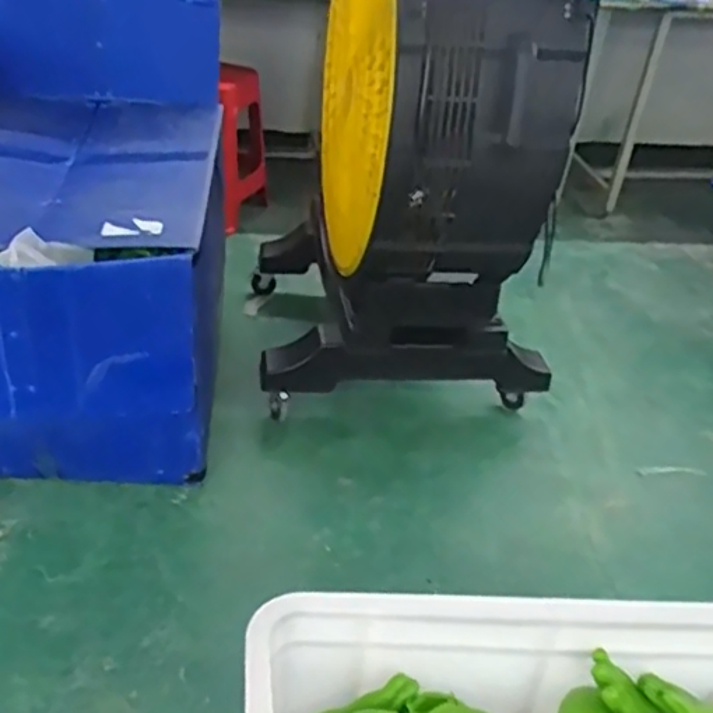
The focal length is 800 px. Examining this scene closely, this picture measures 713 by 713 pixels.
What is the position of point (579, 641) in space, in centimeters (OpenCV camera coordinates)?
(16.1, 20.8, 60.0)

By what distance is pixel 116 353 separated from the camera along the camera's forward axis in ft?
4.75

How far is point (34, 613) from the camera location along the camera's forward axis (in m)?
1.37

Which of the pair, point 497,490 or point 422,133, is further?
point 497,490

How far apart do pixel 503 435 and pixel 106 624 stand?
41.92 inches

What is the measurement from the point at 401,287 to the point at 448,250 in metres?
0.12

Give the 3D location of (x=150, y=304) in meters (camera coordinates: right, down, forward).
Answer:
(-0.377, -0.096, 1.440)

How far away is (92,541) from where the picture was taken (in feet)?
4.92

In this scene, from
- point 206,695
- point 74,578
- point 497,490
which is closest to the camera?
point 206,695

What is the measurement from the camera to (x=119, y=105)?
88.19 inches

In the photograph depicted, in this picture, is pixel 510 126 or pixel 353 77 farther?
pixel 353 77

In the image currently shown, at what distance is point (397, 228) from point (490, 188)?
7.46 inches

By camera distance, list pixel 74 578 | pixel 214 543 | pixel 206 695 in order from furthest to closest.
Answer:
pixel 214 543, pixel 74 578, pixel 206 695

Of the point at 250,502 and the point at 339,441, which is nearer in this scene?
the point at 250,502

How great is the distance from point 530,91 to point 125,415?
94.2 centimetres

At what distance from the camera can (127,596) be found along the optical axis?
141.2cm

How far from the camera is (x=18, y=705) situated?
123.8 cm

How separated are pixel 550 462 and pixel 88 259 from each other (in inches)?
45.59

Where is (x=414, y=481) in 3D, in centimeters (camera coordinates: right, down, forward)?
(12.8, 28.4, 183.2)

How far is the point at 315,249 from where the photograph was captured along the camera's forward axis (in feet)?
7.85

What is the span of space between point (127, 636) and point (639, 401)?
141.4 cm

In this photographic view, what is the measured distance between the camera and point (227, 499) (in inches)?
66.05

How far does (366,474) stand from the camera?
5.977ft
